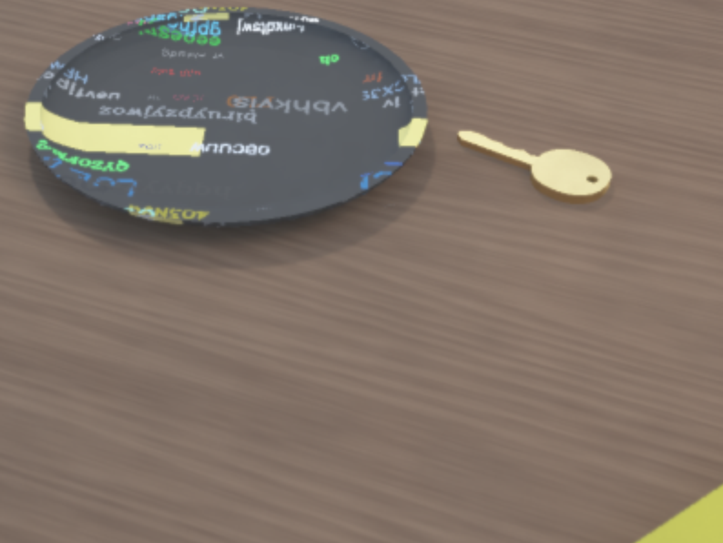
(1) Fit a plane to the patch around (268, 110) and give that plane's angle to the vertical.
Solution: Roughly 90 deg
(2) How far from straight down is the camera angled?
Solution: Roughly 50 deg
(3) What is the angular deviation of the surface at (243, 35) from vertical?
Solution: Roughly 70 deg
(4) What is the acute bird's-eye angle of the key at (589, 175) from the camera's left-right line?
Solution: Roughly 23 deg
